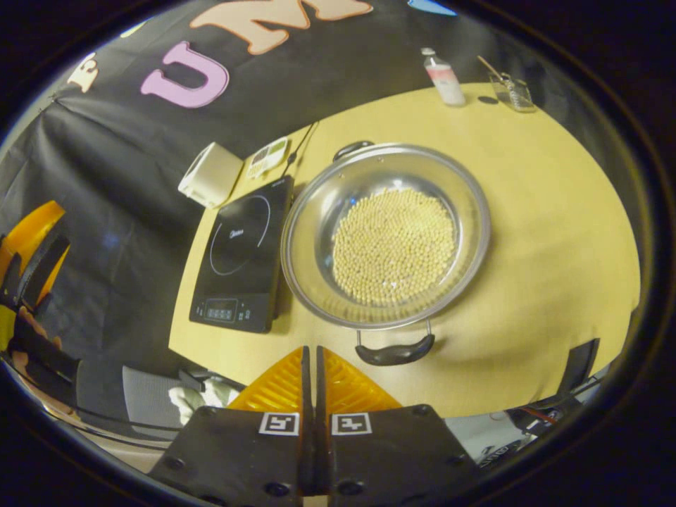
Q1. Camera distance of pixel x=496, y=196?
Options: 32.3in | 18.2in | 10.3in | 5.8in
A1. 10.3in

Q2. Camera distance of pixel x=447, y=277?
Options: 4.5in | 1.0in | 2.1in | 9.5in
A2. 9.5in

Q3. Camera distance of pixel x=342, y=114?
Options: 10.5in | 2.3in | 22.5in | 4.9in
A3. 22.5in

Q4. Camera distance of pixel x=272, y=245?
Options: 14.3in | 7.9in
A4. 14.3in

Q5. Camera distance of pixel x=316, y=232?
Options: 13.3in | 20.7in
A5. 13.3in

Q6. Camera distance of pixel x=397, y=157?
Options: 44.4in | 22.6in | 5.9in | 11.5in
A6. 11.5in

